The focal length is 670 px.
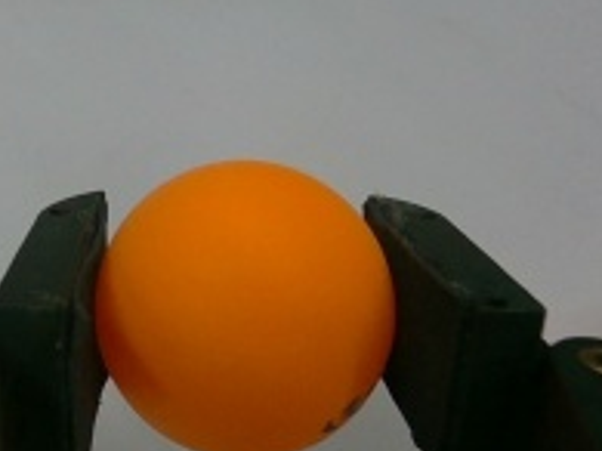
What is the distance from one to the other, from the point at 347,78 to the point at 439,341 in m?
0.166

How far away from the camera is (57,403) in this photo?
2.71 inches

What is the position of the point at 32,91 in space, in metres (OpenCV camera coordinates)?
(-0.086, -0.043, 0.203)

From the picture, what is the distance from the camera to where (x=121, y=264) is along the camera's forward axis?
0.078 m

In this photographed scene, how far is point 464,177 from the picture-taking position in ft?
0.702

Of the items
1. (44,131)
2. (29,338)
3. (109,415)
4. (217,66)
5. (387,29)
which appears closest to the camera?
(29,338)

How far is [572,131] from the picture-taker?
0.236 metres

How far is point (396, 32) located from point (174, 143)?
10.1 centimetres

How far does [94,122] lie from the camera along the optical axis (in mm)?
200

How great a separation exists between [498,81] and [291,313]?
0.195 m

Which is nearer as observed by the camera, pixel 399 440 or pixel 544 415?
pixel 544 415

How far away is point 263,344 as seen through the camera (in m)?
0.072

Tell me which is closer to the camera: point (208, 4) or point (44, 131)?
point (44, 131)

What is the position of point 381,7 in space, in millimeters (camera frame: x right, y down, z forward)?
(29, -83, 261)

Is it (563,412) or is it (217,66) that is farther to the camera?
(217,66)

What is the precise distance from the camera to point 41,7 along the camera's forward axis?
229 mm

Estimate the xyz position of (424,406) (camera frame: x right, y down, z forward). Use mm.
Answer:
(14, 21, 83)

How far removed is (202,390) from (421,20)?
218 millimetres

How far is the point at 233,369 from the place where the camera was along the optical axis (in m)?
0.072

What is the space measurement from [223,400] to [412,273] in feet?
0.093

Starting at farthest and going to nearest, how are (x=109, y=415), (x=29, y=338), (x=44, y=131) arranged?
(x=44, y=131) > (x=109, y=415) > (x=29, y=338)

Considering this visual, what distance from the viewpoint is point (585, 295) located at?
0.195 metres

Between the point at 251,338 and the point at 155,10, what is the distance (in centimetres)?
19.6
